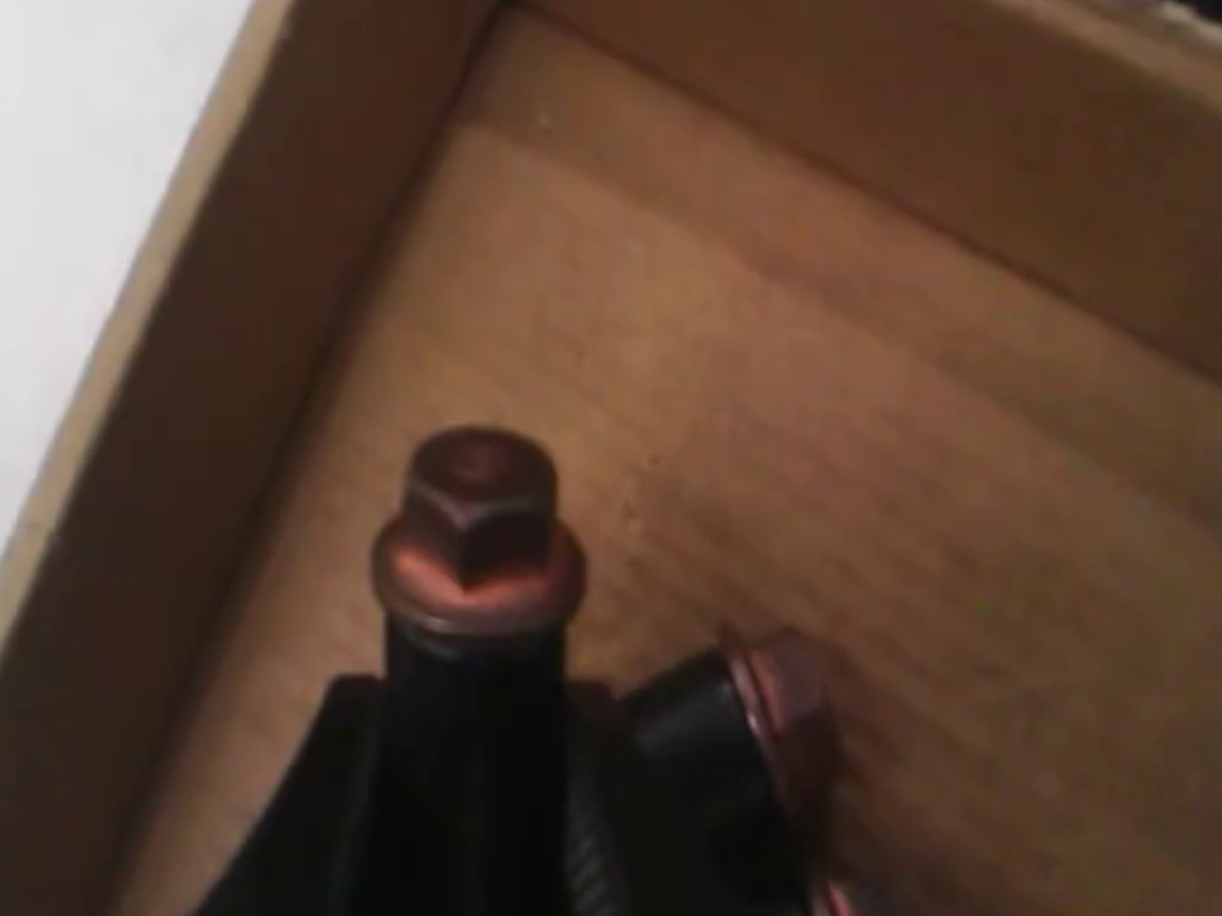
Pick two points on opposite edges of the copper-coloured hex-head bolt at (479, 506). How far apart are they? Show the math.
Actual span ~ 1.7 cm
Edge pixels: (479, 426), (479, 634)
Span in pixels = 634 - 426 = 208 px
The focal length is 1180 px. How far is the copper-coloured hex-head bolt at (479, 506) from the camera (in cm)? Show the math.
Distance = focal length * actual span / span in pixels = 1180 * 1.7 / 208 = 9.6 cm
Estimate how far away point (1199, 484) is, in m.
0.14
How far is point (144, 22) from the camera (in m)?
0.19
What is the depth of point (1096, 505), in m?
0.14
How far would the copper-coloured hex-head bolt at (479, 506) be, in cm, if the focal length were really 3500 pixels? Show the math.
Distance = focal length * actual span / span in pixels = 3500 * 1.7 / 208 = 28.6 cm
